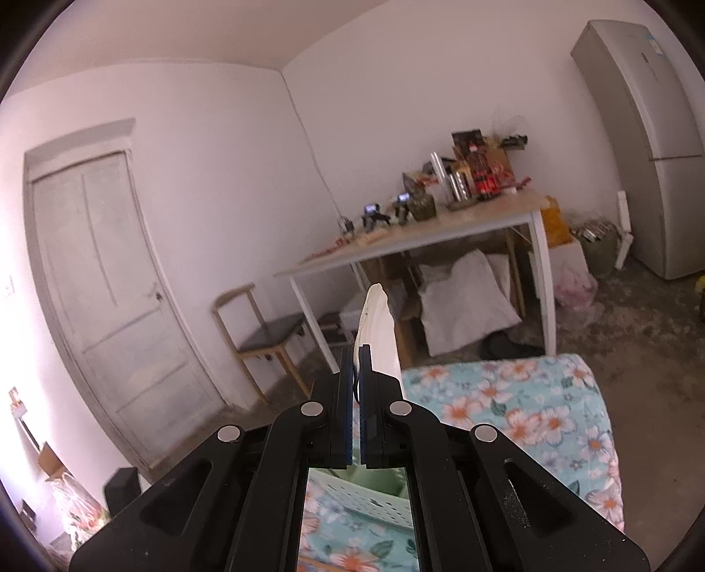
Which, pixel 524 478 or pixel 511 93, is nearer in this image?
pixel 524 478

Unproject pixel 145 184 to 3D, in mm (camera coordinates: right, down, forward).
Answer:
(-1358, -666, 1206)

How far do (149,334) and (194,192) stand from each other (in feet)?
3.151

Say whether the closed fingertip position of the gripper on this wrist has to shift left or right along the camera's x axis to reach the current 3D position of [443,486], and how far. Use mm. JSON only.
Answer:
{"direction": "right", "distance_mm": 18}

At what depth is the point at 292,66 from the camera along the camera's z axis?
2048mm

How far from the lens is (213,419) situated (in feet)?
4.784

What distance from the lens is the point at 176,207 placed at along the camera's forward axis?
4.529 ft

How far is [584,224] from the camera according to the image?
4.308 feet

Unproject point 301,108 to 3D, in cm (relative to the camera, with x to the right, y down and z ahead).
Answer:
(-59.1, -181.0, 221.7)

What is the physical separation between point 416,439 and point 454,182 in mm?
1258

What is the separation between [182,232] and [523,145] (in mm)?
2277

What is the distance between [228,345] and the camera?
148.1cm

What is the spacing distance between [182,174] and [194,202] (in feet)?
0.768

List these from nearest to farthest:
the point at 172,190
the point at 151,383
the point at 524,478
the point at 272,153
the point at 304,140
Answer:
1. the point at 524,478
2. the point at 151,383
3. the point at 172,190
4. the point at 272,153
5. the point at 304,140

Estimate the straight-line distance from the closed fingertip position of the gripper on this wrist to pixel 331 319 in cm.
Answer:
186.6

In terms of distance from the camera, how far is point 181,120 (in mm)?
1361

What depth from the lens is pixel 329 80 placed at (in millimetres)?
1953

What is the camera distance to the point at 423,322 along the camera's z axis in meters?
1.344

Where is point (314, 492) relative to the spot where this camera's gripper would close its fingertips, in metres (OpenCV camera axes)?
(-0.067, 0.256, 0.177)

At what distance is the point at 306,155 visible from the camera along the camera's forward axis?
230.6 centimetres

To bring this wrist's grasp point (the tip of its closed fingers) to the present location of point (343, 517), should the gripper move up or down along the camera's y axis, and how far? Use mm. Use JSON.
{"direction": "down", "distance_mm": 268}

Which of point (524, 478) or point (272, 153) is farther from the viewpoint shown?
point (272, 153)

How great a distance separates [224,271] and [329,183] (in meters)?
1.340

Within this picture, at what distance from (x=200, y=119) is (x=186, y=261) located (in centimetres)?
113.5

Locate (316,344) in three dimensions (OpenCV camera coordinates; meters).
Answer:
(-0.340, 0.425, 2.055)

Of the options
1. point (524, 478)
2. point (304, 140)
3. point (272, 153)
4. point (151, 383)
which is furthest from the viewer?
point (304, 140)
